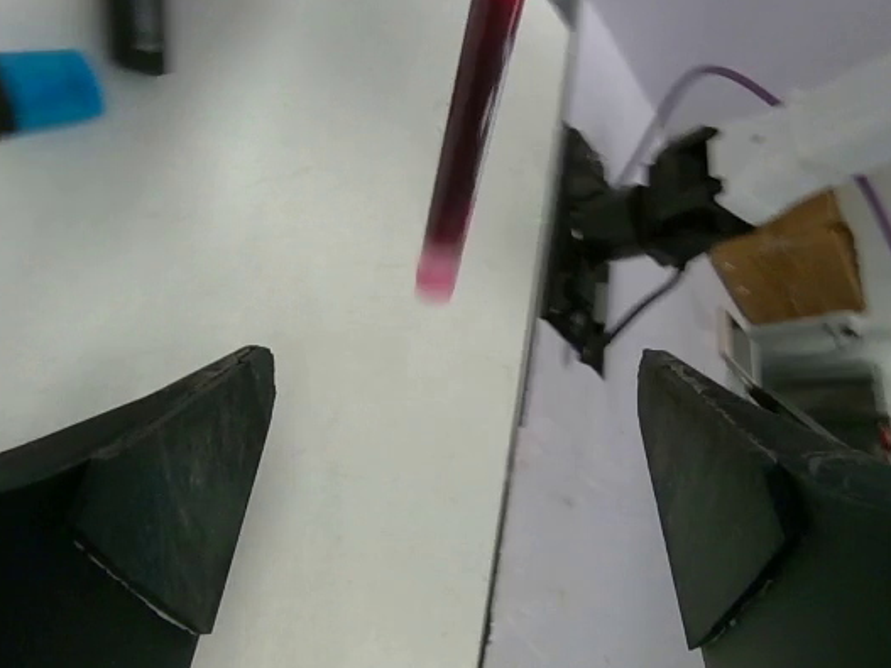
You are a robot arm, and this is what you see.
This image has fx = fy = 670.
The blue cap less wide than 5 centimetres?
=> Yes.
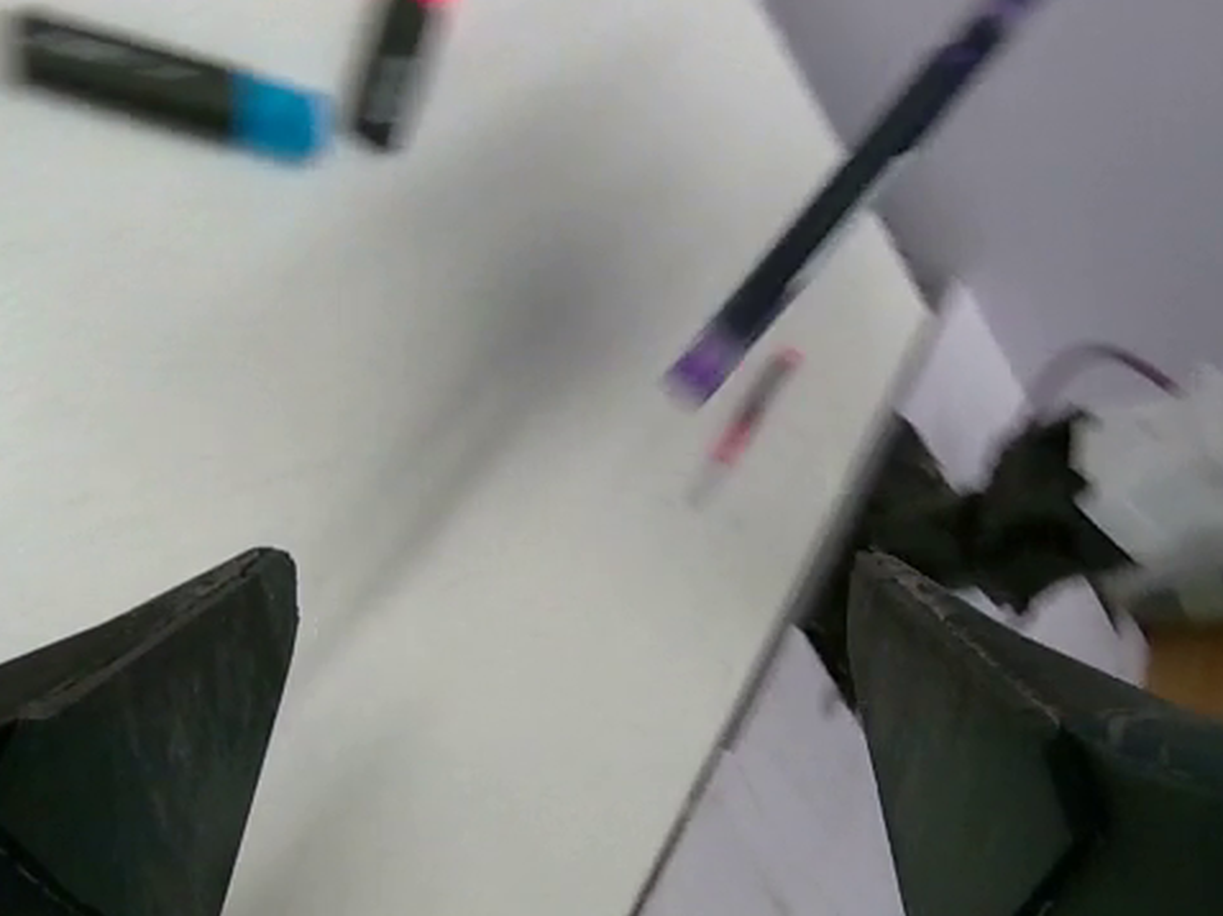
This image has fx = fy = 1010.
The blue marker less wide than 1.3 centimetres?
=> No.
